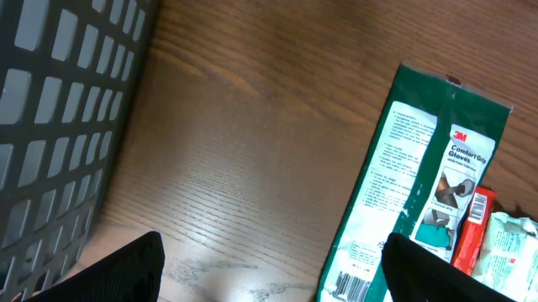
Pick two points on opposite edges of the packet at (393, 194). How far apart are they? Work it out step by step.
Actual size ~ 12.0 cm
Endpoints: (356, 180), (460, 219)
Size in pixels = sqrt((460 - 356)**2 + (219 - 180)**2) = 111 px
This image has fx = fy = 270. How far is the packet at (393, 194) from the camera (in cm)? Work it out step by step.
Distance = focal length * actual size / size in pixels = 270 * 12.0 / 111 = 29.2 cm
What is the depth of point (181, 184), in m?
0.297
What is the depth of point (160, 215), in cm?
30.0
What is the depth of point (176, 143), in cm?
29.3
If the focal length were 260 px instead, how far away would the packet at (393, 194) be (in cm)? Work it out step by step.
Distance = focal length * actual size / size in pixels = 260 * 12.0 / 111 = 28.1 cm
